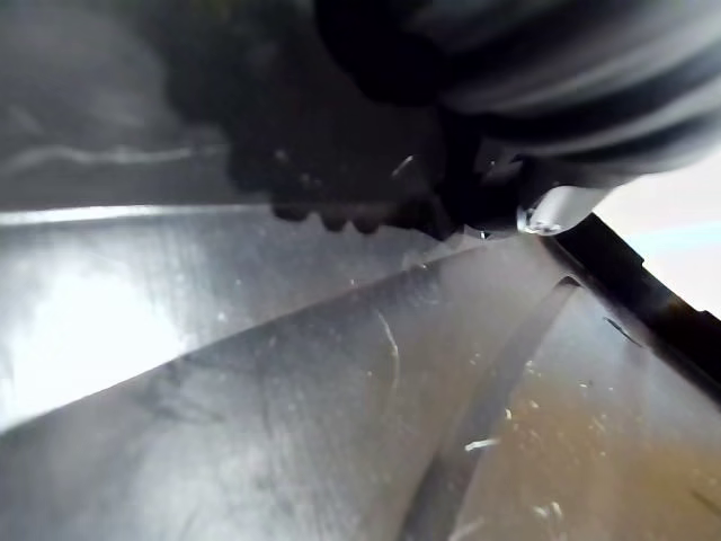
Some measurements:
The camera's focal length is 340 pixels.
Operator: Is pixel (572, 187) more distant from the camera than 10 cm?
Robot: No
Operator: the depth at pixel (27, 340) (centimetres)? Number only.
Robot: 6.3
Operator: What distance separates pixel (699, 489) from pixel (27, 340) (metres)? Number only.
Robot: 0.198
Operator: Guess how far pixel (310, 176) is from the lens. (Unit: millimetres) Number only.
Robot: 89
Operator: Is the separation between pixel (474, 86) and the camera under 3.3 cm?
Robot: No
